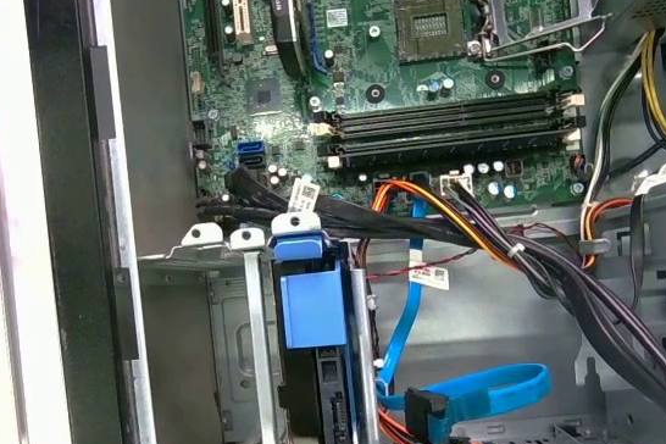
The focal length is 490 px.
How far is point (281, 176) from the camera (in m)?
0.308
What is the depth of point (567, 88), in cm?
29.7
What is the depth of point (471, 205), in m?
0.261
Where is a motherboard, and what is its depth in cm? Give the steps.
Position in the image: (350, 90)
Endpoints: (190, 100), (582, 100)
Apparent size = 582 − 190 = 392 px
True size ≈ 24.1 cm
Distance from the camera = focal length × true size ÷ apparent size = 490 × 24.1 ÷ 392 = 30.1 cm
